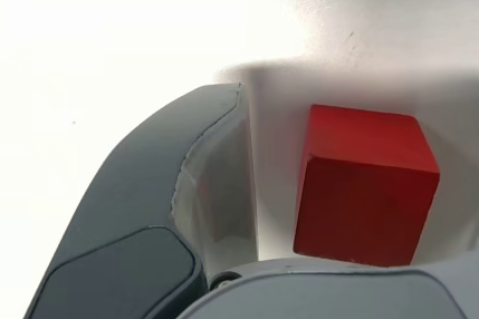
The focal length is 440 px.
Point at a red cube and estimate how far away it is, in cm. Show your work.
Position in the image: (369, 168)
Opposite edges: (301, 177), (432, 196)
Size in pixels = sqrt((432 - 301)^2 + (196 - 177)^2) = 132 px
Actual size ≈ 4.1 cm
Depth = focal length * actual size / size in pixels = 440 * 4.1 / 132 = 13.7 cm
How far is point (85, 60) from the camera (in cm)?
17.2
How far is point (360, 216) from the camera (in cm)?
14.1
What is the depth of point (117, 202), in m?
0.082
